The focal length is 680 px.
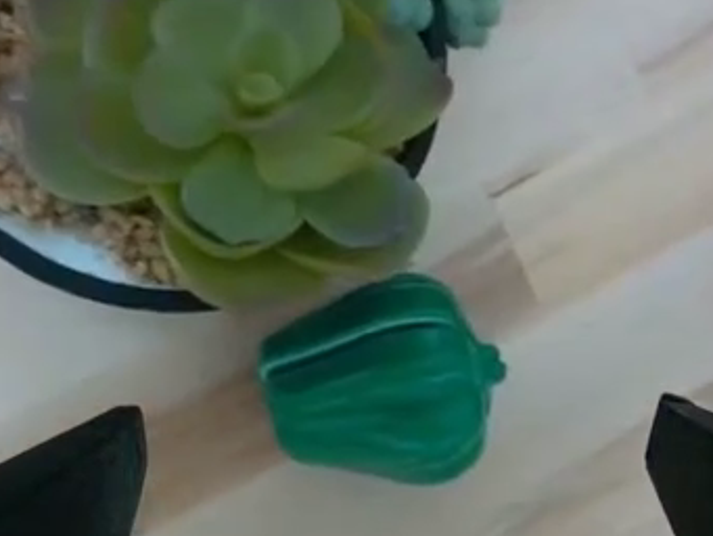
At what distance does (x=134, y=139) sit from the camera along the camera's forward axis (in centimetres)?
10.2

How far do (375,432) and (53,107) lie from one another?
9.4 centimetres

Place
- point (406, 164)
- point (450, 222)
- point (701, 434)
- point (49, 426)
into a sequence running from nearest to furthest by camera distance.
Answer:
point (701, 434) < point (406, 164) < point (49, 426) < point (450, 222)

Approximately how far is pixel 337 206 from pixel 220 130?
0.073 ft

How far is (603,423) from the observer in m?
0.20

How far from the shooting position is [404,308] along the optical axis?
0.15 metres

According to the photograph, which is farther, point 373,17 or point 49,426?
point 49,426

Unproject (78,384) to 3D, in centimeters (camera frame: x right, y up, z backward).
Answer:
(-7.1, -3.0, -16.8)

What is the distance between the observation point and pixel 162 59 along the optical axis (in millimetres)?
100

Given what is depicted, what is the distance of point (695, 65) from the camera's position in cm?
21.7

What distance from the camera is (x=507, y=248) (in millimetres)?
199

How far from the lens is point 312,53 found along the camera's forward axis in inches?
4.12

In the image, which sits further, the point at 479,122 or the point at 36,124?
the point at 479,122

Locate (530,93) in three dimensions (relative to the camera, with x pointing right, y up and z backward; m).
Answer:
(0.050, 0.051, -0.203)

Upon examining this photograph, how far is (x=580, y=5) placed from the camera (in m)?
0.21

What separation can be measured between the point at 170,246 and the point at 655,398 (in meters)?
0.17

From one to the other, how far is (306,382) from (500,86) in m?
0.10
